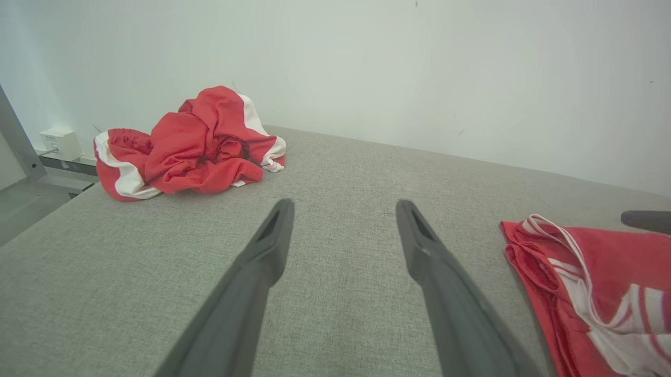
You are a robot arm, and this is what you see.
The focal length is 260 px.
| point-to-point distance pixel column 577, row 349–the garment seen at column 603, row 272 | 8.2 centimeters |
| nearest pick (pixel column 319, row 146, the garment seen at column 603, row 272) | The garment seen at column 603, row 272 |
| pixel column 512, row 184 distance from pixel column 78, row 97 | 108.7 centimeters |
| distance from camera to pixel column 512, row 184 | 37.5 centimeters |
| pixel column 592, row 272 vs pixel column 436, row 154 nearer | Pixel column 592, row 272 |
